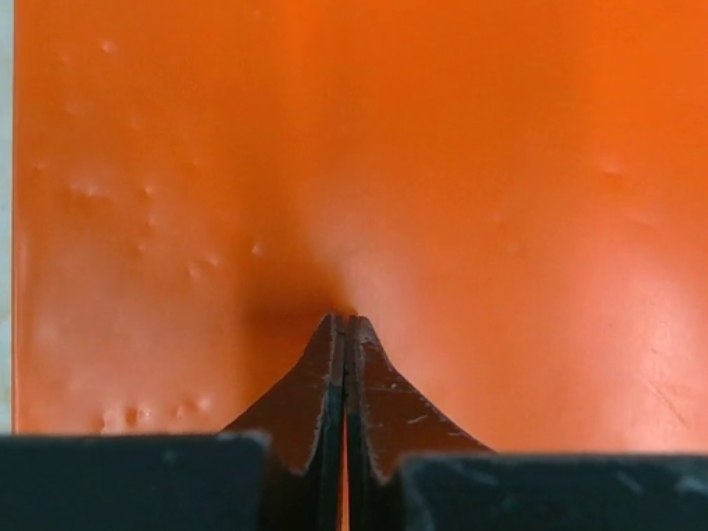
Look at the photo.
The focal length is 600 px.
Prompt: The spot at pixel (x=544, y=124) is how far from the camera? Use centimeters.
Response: 17 centimeters

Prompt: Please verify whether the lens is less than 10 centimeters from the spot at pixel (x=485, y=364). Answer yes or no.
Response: no

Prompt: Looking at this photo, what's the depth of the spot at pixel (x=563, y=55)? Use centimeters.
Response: 17 centimeters

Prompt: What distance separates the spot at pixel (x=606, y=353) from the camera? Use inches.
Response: 7 inches

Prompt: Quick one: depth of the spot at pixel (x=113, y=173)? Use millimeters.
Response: 165 millimeters

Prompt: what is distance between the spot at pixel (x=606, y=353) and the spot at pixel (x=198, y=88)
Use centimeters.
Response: 14 centimeters

